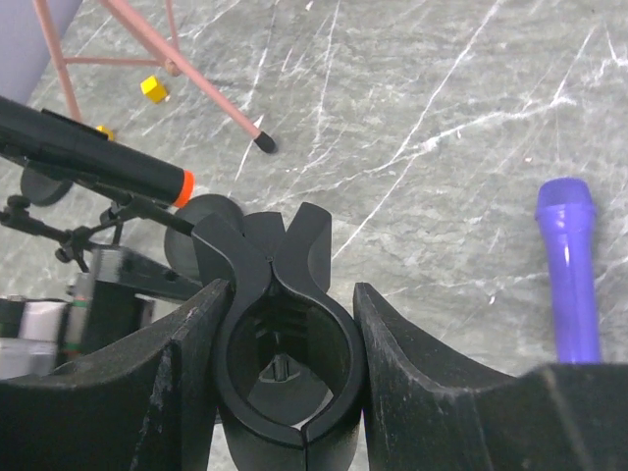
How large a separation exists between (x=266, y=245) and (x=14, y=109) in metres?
0.23

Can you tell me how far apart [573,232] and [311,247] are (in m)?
0.33

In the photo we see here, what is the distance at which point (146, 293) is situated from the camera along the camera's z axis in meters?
0.25

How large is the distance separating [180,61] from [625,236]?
491 millimetres

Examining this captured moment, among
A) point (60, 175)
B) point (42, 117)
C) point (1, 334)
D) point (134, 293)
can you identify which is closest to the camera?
point (1, 334)

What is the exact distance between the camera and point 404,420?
0.226 feet

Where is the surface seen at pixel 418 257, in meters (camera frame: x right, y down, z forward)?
(0.111, 0.023, 0.454)

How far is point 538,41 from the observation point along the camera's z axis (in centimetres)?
48.1

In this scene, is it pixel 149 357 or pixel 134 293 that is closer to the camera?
pixel 149 357

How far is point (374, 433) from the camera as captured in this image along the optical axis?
0.331ft

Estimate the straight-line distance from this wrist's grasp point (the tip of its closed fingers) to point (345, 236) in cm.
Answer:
34.1

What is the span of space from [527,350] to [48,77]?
0.89 meters

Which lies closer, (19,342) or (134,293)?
(19,342)

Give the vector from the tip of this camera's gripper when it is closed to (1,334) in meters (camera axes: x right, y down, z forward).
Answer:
(-0.123, 0.023, 0.025)

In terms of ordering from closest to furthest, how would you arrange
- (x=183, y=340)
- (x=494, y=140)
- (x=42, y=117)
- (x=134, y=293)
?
1. (x=183, y=340)
2. (x=134, y=293)
3. (x=42, y=117)
4. (x=494, y=140)

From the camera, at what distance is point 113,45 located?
29.06 inches

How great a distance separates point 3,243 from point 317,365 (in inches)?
29.00

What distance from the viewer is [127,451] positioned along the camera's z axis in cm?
6.4

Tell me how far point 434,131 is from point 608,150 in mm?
173

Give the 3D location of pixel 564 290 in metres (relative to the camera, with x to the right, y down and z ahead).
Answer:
(0.220, 0.049, 0.374)

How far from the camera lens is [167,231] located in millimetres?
553

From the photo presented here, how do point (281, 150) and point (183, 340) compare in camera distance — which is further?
point (281, 150)

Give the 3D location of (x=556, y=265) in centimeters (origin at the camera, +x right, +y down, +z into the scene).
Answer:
(21.8, 2.7, 38.2)

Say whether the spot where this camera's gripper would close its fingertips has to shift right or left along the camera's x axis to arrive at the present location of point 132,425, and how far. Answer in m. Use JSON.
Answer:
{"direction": "left", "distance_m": 0.020}

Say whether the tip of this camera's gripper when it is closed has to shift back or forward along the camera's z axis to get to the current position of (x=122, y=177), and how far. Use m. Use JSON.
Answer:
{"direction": "forward", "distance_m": 0.167}

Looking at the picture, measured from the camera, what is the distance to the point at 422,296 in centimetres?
44.0

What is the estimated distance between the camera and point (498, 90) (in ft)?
1.57
